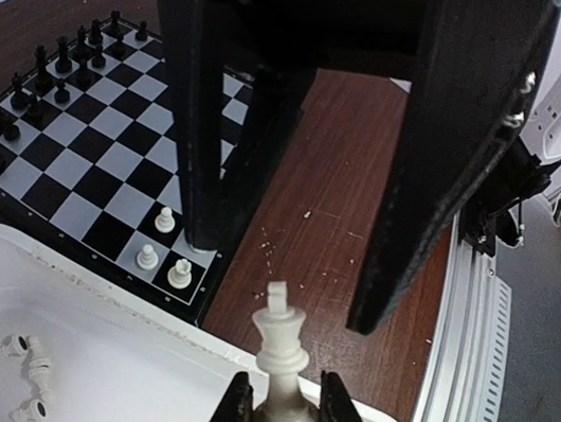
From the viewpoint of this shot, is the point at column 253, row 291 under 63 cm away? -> Yep
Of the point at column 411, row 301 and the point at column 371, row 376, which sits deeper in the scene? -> The point at column 411, row 301
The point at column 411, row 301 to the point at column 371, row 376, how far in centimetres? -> About 9.8 cm
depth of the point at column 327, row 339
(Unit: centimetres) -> About 29.5 cm
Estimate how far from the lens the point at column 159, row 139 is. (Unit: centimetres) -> About 31.1 cm
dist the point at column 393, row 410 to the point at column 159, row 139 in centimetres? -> About 32.8 cm
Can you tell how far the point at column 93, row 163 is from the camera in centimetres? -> About 27.3 cm
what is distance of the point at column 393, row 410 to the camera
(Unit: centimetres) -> About 27.9 cm
